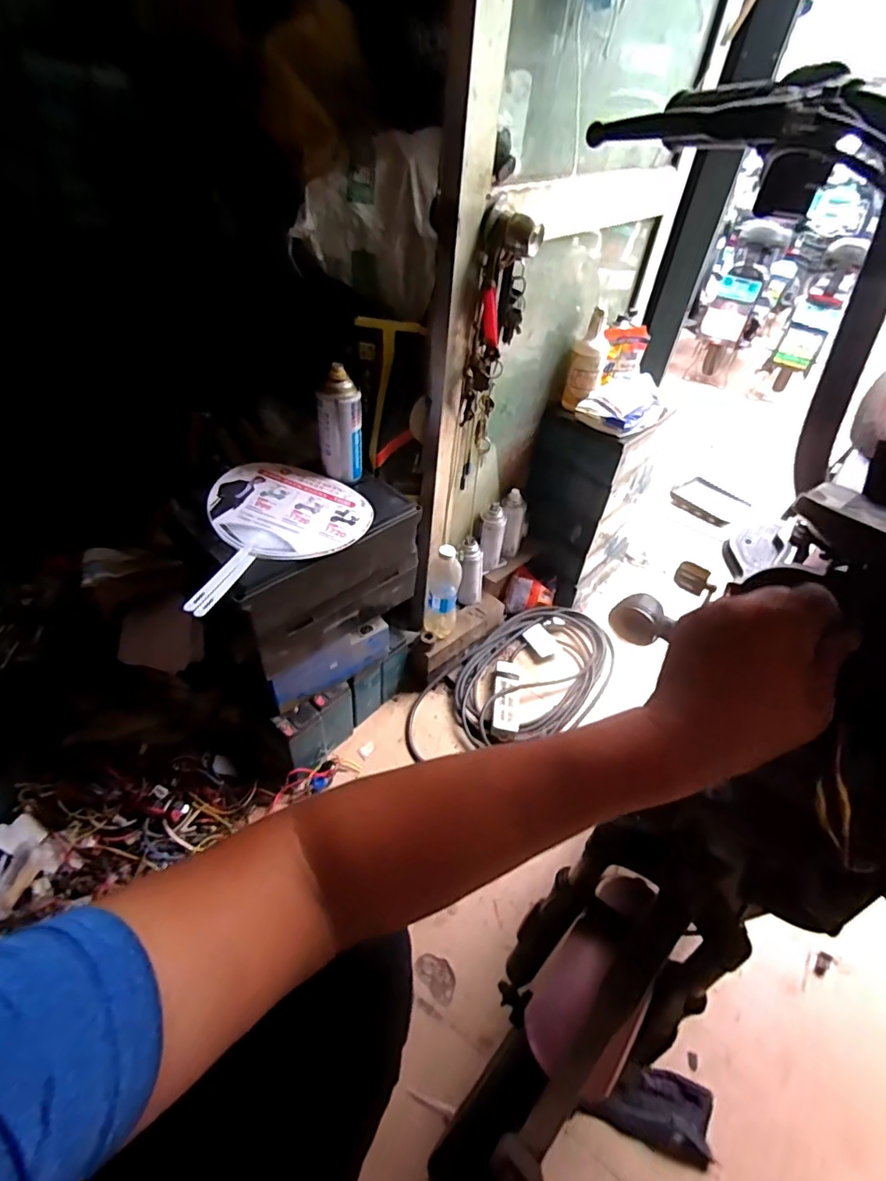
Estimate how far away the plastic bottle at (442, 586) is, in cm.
107.9
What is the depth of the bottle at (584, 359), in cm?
110.7
